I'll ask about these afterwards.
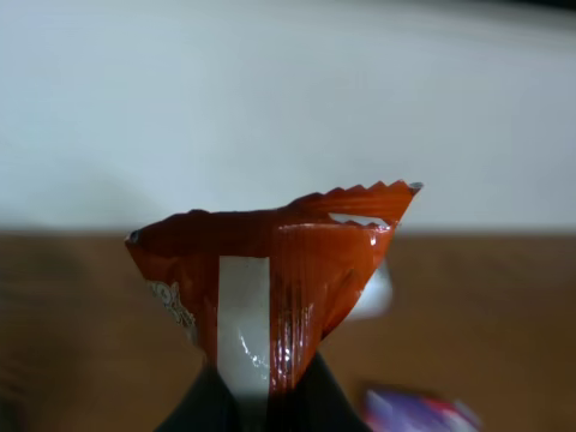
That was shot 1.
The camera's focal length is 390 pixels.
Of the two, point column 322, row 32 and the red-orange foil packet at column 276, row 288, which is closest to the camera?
red-orange foil packet at column 276, row 288
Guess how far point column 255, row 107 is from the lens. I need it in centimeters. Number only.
49.9
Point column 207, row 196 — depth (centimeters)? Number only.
58.9
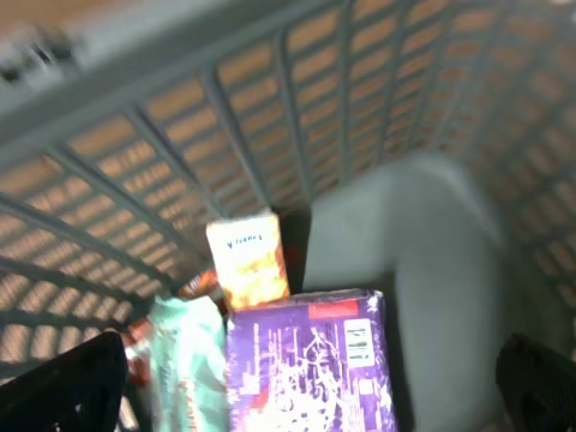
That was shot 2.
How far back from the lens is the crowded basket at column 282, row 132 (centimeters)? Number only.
24.3
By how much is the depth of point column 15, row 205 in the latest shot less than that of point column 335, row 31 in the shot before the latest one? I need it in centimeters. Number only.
26.4
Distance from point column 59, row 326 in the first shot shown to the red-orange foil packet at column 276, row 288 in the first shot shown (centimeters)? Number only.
51.2
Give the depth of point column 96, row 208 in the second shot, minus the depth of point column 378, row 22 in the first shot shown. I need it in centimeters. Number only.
-24.0
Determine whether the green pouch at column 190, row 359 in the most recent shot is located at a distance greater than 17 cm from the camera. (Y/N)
Y.
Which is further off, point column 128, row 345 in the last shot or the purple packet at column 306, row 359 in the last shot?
point column 128, row 345 in the last shot
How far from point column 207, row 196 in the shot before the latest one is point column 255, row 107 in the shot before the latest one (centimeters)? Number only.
16.3
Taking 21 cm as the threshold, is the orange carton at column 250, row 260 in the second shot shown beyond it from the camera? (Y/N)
Y.
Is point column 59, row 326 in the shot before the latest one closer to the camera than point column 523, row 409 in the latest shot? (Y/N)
N.
